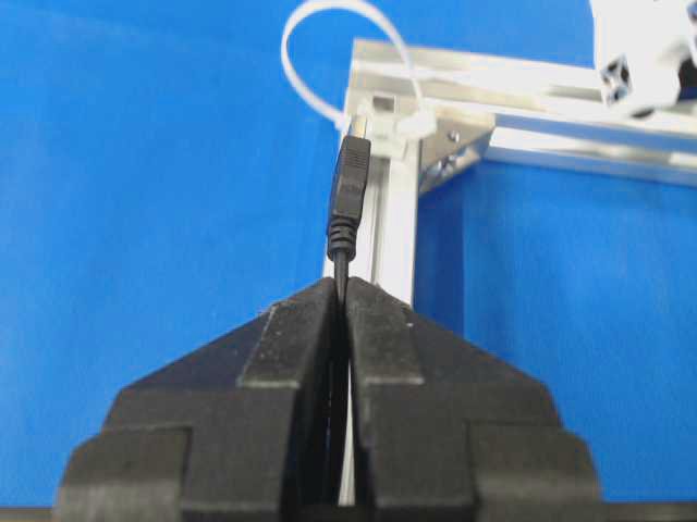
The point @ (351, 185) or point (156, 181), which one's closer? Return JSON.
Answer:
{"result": "point @ (351, 185)"}
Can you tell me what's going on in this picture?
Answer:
A dark gripper holds a black cable end in front of a pale metal frame on a bright blue surface.
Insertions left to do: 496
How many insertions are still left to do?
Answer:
496 insertions.
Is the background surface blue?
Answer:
Yes, the surface behind everything is bright blue.
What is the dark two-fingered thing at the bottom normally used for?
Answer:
Gripping and holding objects.
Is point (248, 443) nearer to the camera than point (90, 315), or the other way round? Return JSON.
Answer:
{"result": "point (248, 443)"}
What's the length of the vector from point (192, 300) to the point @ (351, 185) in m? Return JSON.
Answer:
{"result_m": 0.10}
